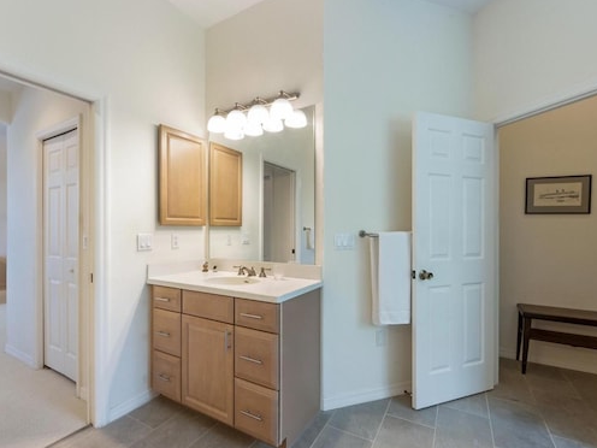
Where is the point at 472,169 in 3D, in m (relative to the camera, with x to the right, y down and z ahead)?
(1.27, -0.40, 2.27)

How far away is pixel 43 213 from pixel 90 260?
121 centimetres

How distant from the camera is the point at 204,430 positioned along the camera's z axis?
5.75 ft

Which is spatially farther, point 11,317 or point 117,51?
point 11,317

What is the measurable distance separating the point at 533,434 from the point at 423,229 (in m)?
1.36

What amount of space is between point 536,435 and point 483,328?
68 cm

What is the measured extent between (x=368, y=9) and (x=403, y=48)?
1.24ft

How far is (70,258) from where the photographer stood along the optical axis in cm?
230

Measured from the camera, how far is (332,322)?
206cm

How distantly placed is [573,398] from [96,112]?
380 cm

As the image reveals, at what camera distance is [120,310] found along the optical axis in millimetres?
1879

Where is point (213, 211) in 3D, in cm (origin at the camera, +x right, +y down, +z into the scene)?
(-73, -10, 252)

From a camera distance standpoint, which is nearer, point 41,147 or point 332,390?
point 332,390

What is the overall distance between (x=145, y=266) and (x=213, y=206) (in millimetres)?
744

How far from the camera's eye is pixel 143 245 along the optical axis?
2023mm

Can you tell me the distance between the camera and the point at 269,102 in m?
2.30

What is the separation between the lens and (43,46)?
1531 mm

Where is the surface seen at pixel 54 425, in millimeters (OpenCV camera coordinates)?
(-1514, 1253, 1739)

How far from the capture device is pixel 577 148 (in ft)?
8.99

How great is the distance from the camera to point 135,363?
1.96 meters
